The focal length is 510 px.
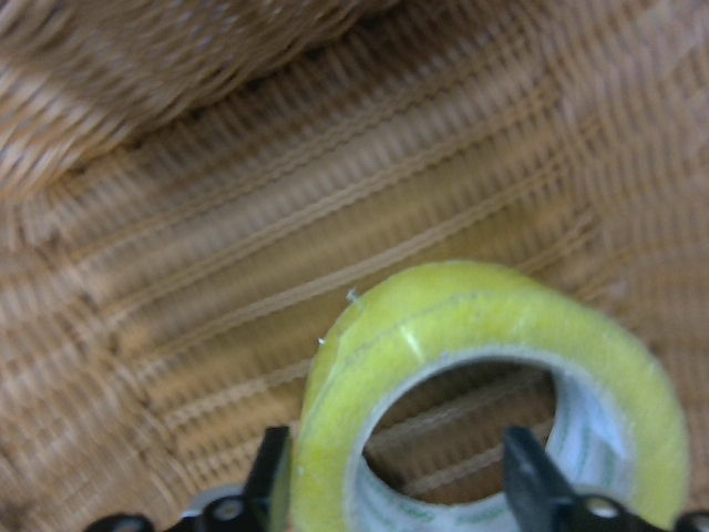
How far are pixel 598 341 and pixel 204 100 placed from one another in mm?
161

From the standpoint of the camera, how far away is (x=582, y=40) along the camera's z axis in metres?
0.190

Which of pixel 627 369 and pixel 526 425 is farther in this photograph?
pixel 526 425

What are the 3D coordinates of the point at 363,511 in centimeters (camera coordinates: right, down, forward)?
(0.2, 8.9, 18.9)

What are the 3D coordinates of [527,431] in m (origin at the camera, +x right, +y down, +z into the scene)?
(0.052, 0.050, 0.156)

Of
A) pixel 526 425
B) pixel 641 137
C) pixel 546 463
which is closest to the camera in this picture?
pixel 546 463

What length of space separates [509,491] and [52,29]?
0.180 m

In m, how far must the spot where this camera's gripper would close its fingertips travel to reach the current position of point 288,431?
0.035

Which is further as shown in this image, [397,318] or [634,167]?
[634,167]

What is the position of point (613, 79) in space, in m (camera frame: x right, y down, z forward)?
(0.094, -0.069, 0.188)

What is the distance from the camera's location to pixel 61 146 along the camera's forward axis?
0.181 m

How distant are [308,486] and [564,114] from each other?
0.167m

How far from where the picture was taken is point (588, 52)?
7.49 inches

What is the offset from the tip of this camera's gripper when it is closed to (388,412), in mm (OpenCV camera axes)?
(1, 4, 57)

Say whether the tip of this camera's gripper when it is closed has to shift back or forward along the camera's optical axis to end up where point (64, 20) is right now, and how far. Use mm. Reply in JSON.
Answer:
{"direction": "back", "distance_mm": 28}

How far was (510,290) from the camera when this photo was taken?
164mm

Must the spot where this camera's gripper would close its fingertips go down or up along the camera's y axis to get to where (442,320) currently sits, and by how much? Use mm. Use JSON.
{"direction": "up", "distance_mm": 41}

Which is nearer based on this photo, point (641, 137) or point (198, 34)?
point (198, 34)

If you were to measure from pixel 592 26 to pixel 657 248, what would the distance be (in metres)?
0.088

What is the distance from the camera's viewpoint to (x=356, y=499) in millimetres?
177

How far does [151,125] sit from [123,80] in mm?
28

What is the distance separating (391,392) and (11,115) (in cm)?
14.5

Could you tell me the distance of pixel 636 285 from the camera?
21.1cm

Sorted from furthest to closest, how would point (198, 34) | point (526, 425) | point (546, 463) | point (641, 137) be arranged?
point (526, 425)
point (641, 137)
point (198, 34)
point (546, 463)

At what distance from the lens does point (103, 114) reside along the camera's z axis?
177mm

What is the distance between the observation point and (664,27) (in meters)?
0.170

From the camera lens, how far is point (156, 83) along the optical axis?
0.571 ft
